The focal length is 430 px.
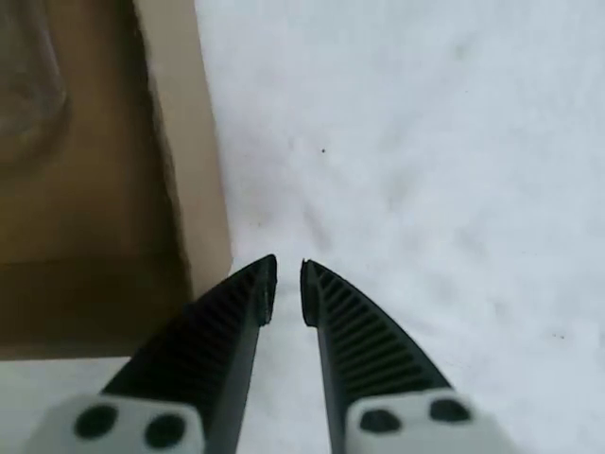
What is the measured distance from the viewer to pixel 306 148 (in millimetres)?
163

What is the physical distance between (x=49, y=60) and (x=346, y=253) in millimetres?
134

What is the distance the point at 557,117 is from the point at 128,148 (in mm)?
162

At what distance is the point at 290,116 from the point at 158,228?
0.072 metres

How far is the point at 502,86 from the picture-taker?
0.154 m

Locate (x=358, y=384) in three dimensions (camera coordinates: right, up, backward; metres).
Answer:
(0.010, -0.033, -0.089)

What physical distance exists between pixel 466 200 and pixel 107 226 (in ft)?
0.481

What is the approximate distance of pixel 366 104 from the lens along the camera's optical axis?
15.7 centimetres

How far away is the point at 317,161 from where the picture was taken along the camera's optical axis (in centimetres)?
16.5

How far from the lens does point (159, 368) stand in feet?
0.301

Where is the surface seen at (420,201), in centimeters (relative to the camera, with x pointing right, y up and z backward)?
(4.3, 1.0, -16.8)

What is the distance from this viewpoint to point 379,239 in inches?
6.86

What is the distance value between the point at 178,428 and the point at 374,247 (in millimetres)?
116

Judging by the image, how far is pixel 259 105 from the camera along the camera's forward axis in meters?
0.160

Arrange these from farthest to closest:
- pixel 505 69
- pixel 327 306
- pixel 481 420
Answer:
pixel 505 69 → pixel 327 306 → pixel 481 420

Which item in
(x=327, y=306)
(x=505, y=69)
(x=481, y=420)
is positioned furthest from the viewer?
(x=505, y=69)

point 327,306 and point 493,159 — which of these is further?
point 493,159

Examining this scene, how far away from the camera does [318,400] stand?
19.9 centimetres

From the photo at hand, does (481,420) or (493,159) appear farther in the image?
(493,159)

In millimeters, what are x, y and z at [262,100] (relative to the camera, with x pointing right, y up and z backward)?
(-18, 47, -159)

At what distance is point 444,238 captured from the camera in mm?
173

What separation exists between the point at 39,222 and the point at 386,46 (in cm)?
15.5
